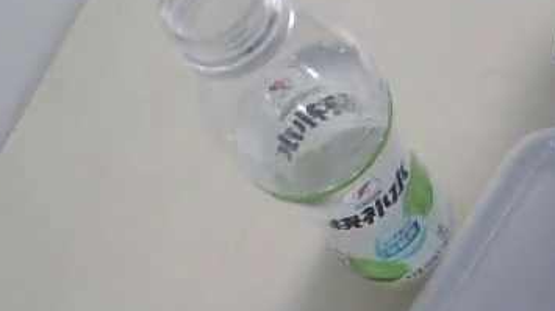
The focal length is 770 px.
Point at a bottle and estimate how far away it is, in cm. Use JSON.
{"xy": [293, 94], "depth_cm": 25.3}
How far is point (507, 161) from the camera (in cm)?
42.0
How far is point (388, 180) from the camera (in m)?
0.316
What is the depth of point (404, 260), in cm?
38.5
